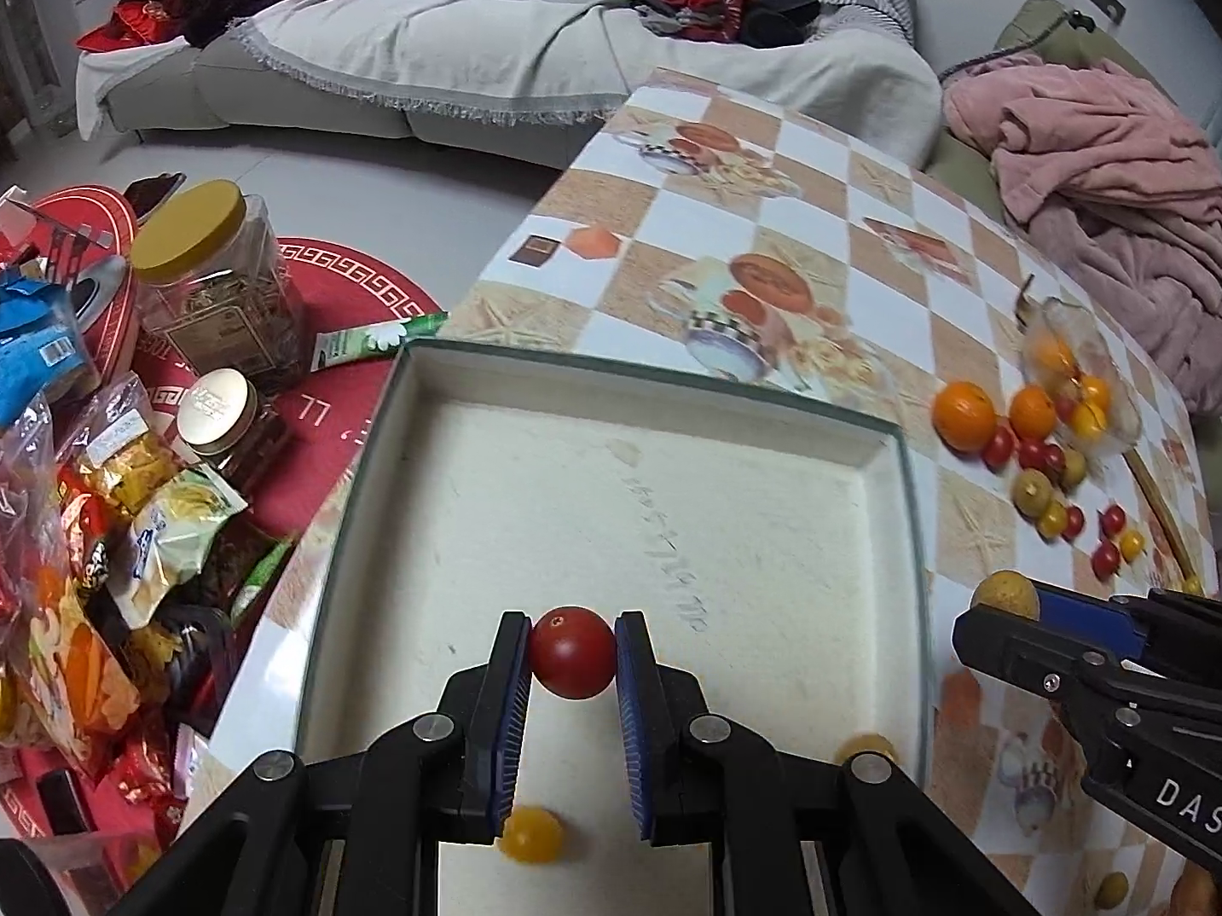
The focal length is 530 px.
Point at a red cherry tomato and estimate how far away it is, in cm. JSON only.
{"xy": [570, 646], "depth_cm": 10.6}
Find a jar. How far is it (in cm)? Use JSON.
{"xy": [234, 431], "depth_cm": 34.2}
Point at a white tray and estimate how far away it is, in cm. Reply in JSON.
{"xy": [514, 481], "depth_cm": 20.1}
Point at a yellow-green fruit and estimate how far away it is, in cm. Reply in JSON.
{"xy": [1011, 593], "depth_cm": 11.2}
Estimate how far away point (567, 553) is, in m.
0.191
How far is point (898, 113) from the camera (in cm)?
49.8
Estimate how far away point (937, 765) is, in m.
0.168
